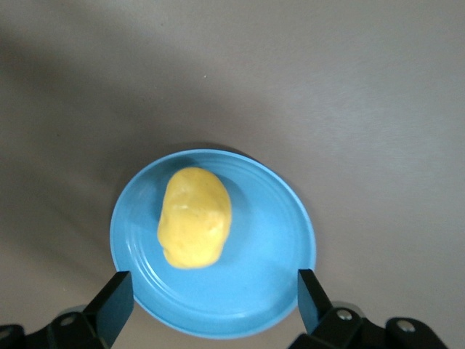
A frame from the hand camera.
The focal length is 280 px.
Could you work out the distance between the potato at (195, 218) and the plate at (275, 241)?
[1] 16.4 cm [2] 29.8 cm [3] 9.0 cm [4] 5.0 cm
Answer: 3
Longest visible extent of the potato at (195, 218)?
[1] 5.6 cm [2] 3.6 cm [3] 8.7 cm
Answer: 3
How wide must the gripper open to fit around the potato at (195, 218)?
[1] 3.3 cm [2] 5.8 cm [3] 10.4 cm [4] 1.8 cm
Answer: 2
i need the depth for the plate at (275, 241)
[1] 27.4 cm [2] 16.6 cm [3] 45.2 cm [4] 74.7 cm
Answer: 1
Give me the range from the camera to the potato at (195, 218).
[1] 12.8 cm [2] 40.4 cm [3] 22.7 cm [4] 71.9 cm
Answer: 3
